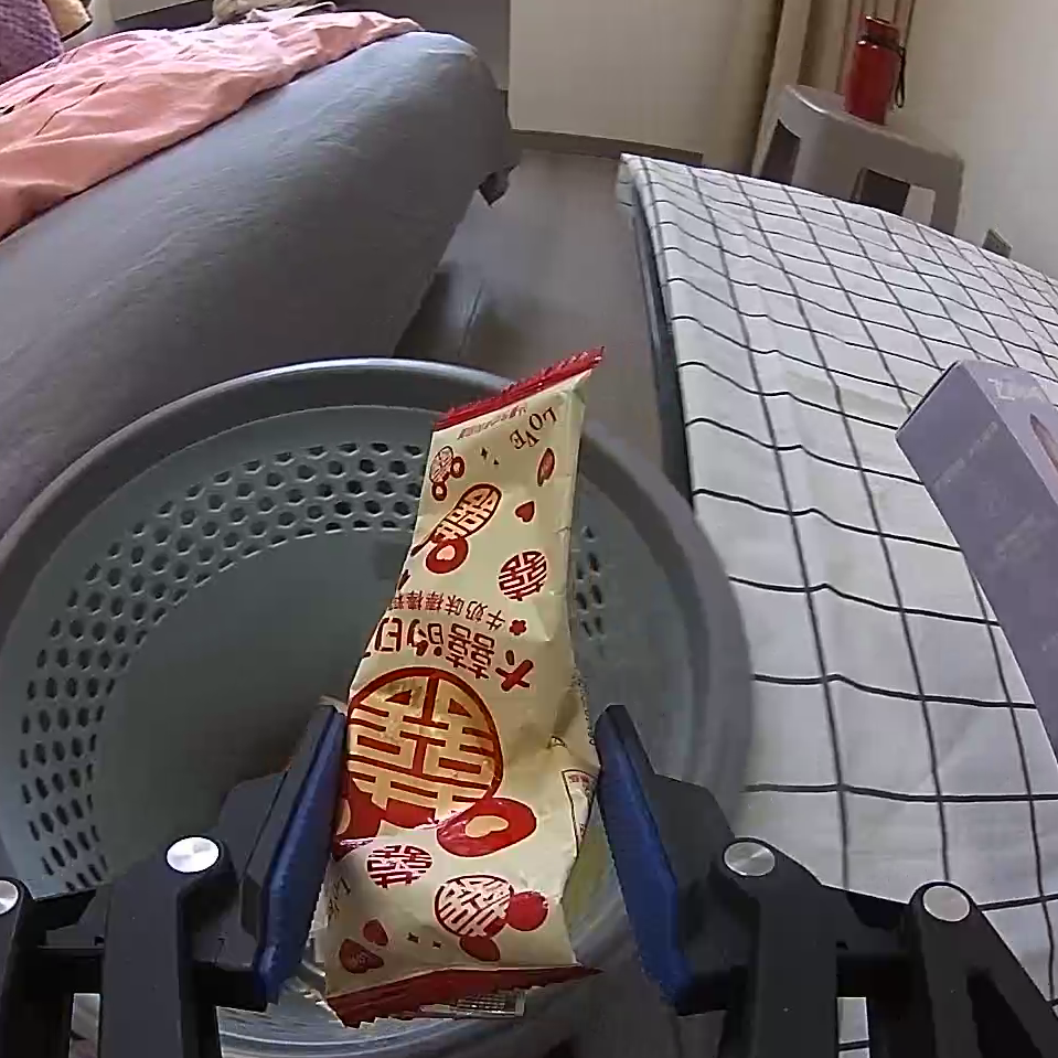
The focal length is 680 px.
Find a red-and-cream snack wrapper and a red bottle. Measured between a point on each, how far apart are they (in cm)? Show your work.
Red-and-cream snack wrapper: pixel (468, 768), depth ≈ 10.9 cm
Red bottle: pixel (873, 76), depth ≈ 70.3 cm
Gap in the image plane ≈ 102.9 cm
Depth gap = 70.3 - 10.9 = 59.4 cm
Distance = √(gap in the image plane² + depth gap²) = √(102.9² + 59.4²) = 118.8 cm
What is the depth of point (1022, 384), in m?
0.12
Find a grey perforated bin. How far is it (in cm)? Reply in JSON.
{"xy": [149, 639], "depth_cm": 29.4}
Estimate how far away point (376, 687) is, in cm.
11.9
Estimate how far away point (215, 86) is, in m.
0.48
